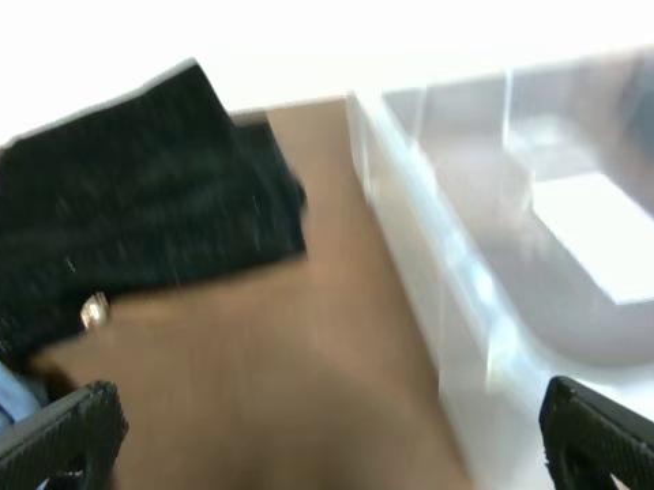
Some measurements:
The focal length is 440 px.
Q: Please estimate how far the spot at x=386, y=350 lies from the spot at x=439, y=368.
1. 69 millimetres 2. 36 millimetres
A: 2
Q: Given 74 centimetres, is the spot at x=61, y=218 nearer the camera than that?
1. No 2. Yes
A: 2
